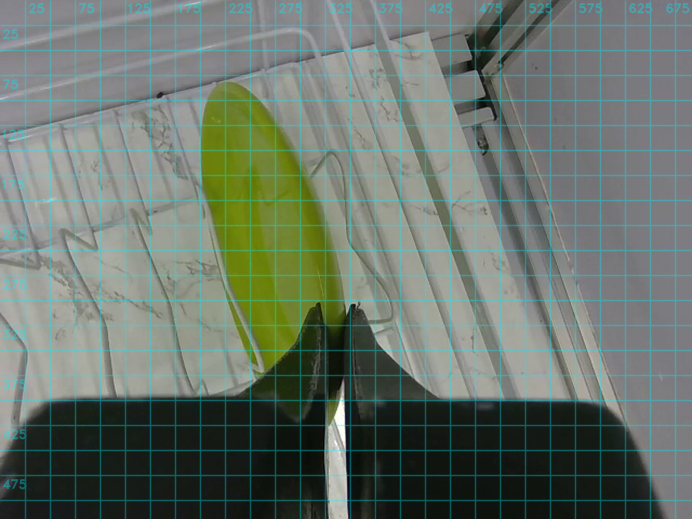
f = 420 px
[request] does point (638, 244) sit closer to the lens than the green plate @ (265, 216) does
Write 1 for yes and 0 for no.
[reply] 0
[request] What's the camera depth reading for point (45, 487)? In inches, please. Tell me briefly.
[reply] I'd estimate 1.2 inches.
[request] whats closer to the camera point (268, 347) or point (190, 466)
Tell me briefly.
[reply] It's point (190, 466).
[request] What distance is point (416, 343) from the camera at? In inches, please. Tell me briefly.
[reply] I'd say 10.7 inches.
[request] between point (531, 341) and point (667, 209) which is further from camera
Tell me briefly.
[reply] I think point (531, 341).
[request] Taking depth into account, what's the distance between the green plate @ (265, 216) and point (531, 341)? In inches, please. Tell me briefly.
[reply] 8.1 inches or so.
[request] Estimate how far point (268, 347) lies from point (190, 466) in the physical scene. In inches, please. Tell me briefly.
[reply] Roughly 7.3 inches in a straight line.
